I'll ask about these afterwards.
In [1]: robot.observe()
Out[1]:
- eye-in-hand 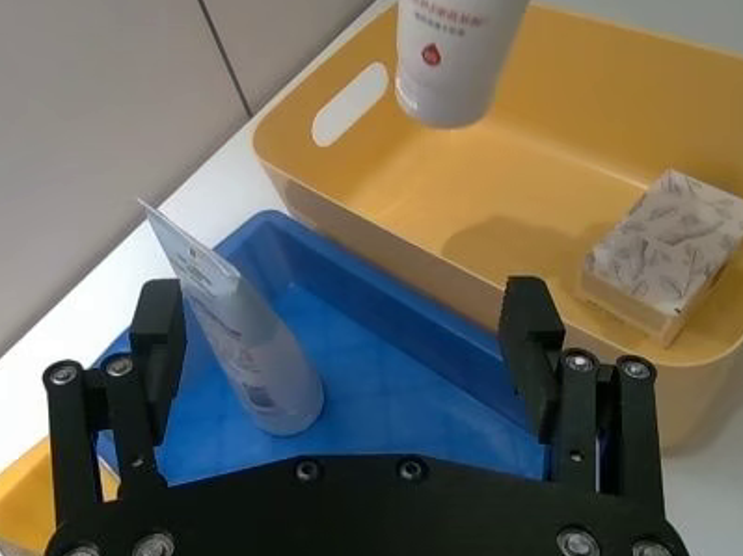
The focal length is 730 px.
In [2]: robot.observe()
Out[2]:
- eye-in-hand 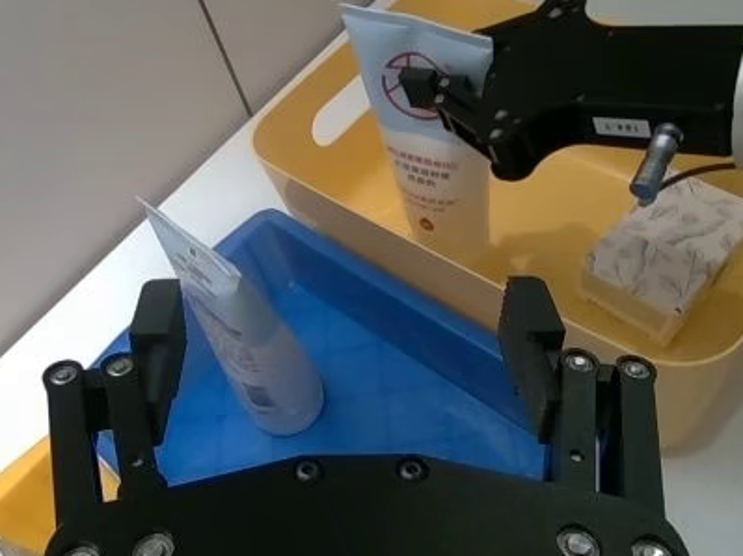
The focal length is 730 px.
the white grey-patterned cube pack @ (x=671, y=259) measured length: 3.9 inches.
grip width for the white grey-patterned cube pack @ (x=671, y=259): 2.4 inches.
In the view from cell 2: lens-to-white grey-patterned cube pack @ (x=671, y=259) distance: 16.6 inches.
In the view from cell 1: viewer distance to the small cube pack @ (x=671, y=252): 16.8 inches.
